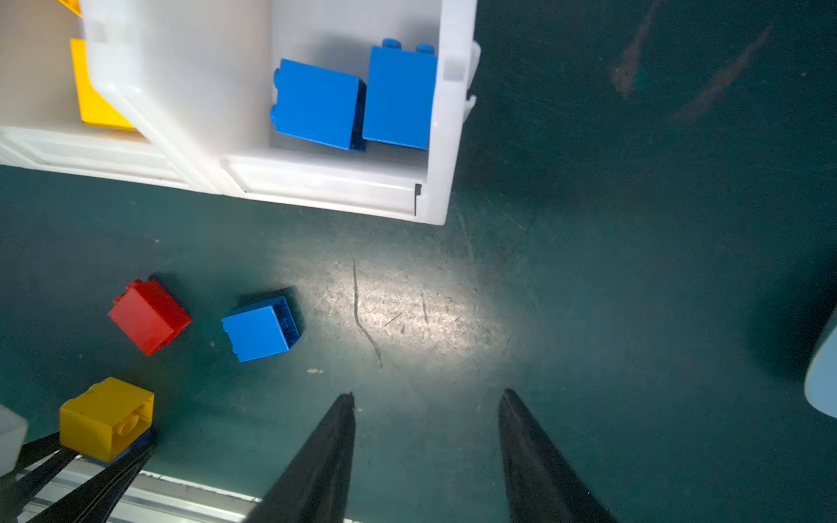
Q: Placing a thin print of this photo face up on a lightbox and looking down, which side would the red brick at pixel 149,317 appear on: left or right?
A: Left.
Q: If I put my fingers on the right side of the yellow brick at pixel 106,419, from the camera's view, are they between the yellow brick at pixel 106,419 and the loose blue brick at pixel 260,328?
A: Yes.
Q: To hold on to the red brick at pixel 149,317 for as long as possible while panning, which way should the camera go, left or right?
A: Left.
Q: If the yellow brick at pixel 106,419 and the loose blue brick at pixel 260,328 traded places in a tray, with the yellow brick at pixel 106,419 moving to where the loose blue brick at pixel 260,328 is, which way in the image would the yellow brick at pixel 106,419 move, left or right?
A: Right.
